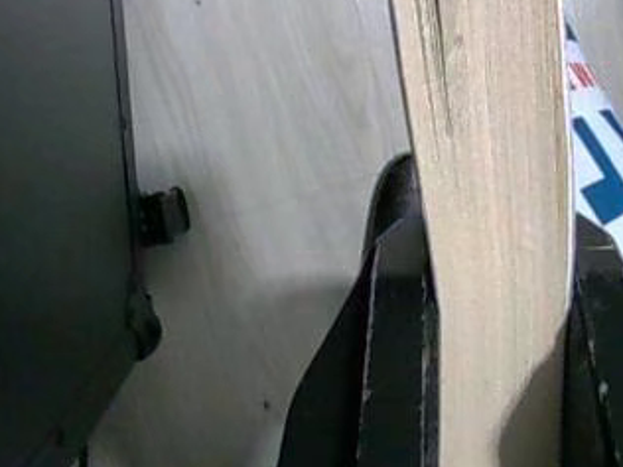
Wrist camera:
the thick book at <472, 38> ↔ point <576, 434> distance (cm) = 3.9
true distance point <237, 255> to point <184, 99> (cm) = 14.0
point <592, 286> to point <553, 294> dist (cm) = 0.5
